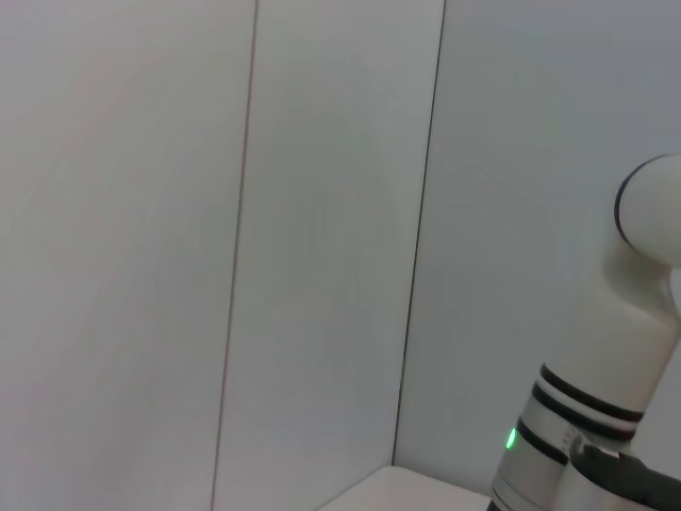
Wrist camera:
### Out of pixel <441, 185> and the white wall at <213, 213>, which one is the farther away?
Pixel <441, 185> is further.

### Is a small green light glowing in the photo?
Yes, it is.

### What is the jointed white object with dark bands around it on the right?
A robot arm

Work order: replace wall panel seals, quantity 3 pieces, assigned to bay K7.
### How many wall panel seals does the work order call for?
The work order calls for 3 pieces.

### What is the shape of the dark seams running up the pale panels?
Long, thin, nearly straight lines

